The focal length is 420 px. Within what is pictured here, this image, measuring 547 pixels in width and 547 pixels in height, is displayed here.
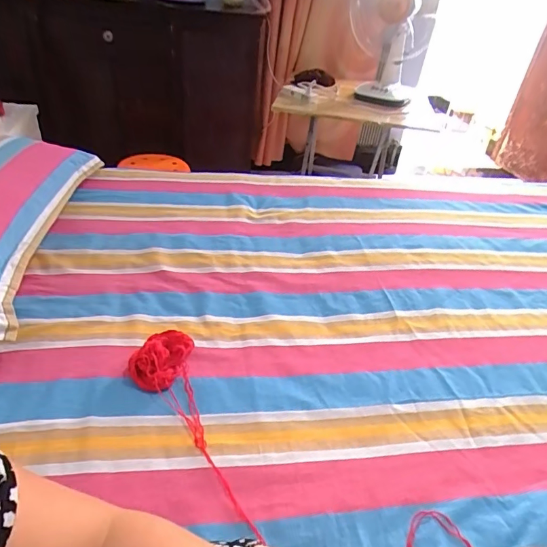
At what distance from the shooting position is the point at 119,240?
0.939m

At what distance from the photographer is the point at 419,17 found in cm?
173.1

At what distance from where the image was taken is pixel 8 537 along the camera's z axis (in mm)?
227

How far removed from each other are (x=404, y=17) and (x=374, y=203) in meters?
0.994

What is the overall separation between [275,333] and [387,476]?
0.930ft

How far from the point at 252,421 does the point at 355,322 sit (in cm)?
28.8

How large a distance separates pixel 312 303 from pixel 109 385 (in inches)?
15.16

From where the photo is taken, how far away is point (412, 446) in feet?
1.896

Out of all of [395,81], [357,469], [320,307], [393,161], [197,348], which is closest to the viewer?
[357,469]

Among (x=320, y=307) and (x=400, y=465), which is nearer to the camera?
(x=400, y=465)

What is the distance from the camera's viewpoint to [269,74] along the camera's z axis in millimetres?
1803

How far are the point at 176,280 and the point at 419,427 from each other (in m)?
0.496

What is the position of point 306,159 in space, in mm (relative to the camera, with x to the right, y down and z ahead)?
(169, -584, 2168)

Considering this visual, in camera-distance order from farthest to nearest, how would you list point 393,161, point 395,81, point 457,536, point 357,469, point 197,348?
point 393,161 → point 395,81 → point 197,348 → point 357,469 → point 457,536

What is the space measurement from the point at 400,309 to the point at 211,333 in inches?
14.24

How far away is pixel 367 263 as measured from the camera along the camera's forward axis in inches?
36.25

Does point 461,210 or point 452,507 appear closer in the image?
point 452,507

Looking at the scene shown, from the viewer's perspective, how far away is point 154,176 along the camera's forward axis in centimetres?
116.8

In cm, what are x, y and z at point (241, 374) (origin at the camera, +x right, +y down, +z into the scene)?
(-5.0, 15.9, 66.0)

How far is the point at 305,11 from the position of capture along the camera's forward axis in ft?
6.077

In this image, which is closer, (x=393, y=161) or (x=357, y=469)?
(x=357, y=469)

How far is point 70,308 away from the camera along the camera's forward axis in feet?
2.426

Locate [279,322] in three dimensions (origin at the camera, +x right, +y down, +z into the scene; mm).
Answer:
(10, 87, 758)
